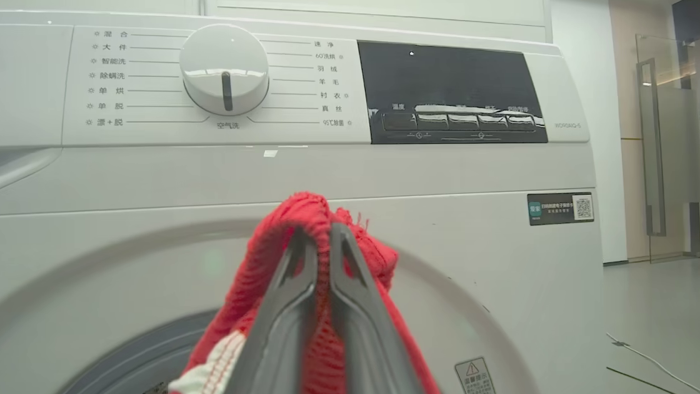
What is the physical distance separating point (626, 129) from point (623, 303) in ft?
5.673

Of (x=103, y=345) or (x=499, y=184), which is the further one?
(x=499, y=184)

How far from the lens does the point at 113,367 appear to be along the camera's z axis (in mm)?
185

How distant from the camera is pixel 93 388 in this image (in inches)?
7.19

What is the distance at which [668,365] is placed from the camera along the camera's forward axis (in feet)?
4.587

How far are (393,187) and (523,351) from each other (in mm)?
144

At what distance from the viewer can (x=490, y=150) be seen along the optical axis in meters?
0.235

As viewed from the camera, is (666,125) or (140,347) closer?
(140,347)

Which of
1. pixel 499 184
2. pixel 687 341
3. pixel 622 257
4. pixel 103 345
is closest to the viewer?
pixel 103 345

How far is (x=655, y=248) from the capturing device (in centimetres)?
314.6

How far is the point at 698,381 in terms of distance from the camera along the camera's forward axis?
1.270 metres

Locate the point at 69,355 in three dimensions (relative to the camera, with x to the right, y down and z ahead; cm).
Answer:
(-14.8, 8.4, 17.7)

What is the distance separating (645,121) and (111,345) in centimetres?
401.8

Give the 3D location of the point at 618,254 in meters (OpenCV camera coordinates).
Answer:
(2.251, 0.484, 3.086)

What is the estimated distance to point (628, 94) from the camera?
306.2 centimetres

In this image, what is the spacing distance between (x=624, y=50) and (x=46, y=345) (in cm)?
405.1

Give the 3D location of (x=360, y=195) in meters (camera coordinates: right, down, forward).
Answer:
(0.006, -0.001, 0.209)

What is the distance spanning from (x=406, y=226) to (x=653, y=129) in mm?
3911

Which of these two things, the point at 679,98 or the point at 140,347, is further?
the point at 679,98

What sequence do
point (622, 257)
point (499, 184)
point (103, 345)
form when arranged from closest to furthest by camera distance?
point (103, 345)
point (499, 184)
point (622, 257)

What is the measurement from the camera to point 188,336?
19.8 centimetres

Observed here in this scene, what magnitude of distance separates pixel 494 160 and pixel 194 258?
19.5 centimetres

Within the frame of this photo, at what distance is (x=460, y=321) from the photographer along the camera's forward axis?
0.809 feet
